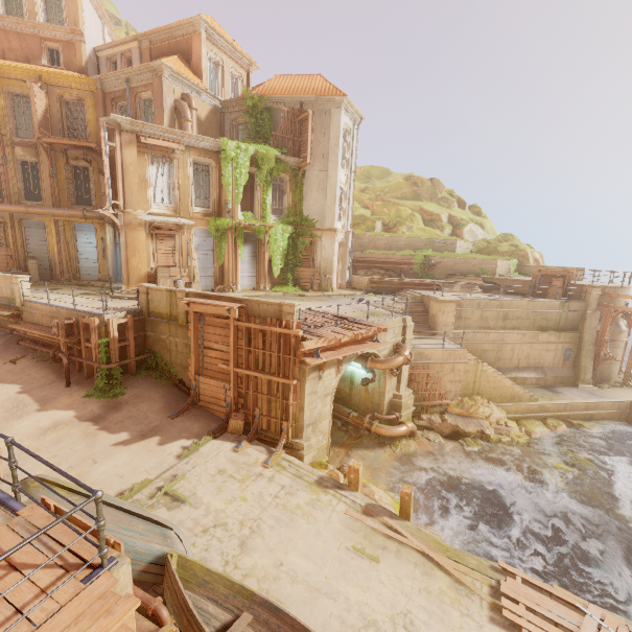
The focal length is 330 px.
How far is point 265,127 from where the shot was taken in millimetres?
23114

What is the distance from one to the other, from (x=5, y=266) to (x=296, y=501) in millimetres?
25378

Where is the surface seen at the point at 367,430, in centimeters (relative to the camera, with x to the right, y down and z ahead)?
(266, 596, 1721)

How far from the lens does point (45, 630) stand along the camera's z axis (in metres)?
3.09

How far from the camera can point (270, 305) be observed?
12.5 m

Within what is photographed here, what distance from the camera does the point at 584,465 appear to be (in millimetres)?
16930

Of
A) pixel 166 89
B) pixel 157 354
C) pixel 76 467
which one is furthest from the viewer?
pixel 166 89

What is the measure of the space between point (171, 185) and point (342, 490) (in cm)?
1838

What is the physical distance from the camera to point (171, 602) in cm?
653

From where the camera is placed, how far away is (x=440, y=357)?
1847 cm

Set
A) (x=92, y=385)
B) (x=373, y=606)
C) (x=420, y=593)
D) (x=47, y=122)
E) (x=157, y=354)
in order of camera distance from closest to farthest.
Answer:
(x=373, y=606), (x=420, y=593), (x=92, y=385), (x=157, y=354), (x=47, y=122)

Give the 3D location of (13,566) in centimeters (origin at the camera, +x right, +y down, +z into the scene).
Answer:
(-339, 281, 372)

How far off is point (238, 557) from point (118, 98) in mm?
26359

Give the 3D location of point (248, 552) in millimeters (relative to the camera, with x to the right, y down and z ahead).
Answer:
(-1756, 6114, 8566)

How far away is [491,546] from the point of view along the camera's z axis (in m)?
12.3

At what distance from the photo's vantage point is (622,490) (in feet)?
51.1

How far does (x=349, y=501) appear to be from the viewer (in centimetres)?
1081

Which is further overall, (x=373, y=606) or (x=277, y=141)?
(x=277, y=141)

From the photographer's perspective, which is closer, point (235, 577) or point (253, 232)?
point (235, 577)

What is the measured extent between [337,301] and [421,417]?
8457mm

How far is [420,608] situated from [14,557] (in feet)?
28.2

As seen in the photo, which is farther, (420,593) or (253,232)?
(253,232)

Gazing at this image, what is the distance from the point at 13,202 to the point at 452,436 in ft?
102
